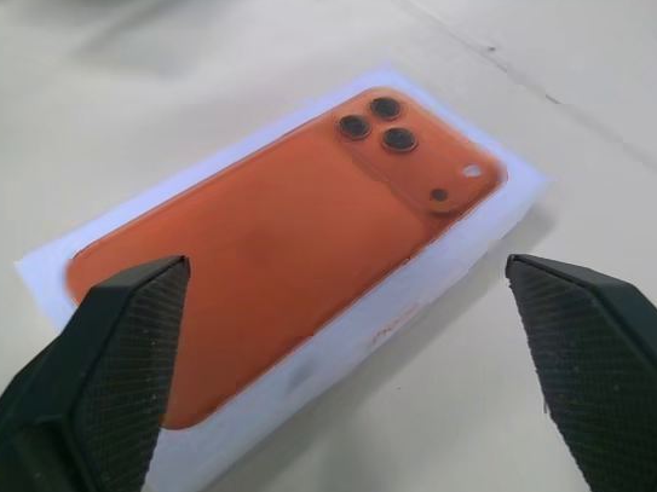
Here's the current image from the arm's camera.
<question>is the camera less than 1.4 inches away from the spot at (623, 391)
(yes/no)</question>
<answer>No</answer>
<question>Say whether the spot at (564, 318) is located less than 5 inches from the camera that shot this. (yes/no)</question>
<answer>Yes</answer>
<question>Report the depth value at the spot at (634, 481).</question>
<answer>Around 2.7 inches.</answer>
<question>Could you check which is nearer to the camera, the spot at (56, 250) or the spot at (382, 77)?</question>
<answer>The spot at (56, 250) is nearer the lens.</answer>
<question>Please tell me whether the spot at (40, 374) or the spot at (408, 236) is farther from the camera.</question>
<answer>My answer is the spot at (408, 236).</answer>
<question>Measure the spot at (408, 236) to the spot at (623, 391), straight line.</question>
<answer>~4.2 inches</answer>
